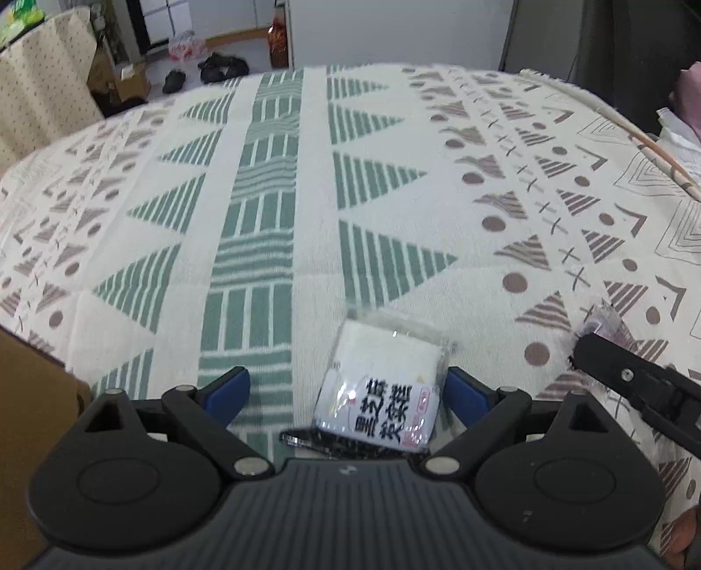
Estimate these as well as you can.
The depth at the point at (129, 106) is 101.9 centimeters.
Of the point at (283, 198) and the point at (526, 265), the more distant from the viewpoint is the point at (283, 198).
In the comparison between the point at (183, 76) and the point at (348, 360), the closer to the camera is the point at (348, 360).
